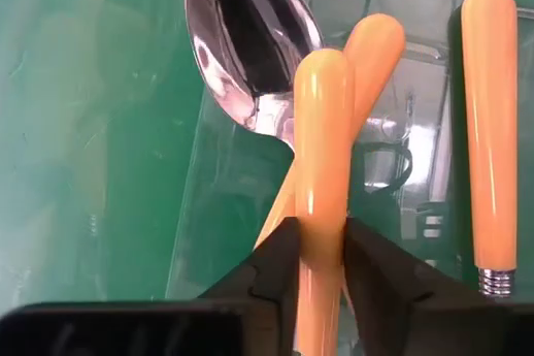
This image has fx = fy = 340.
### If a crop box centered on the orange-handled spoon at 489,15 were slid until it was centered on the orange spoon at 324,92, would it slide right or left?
left

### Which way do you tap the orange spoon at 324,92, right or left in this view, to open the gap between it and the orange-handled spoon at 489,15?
left

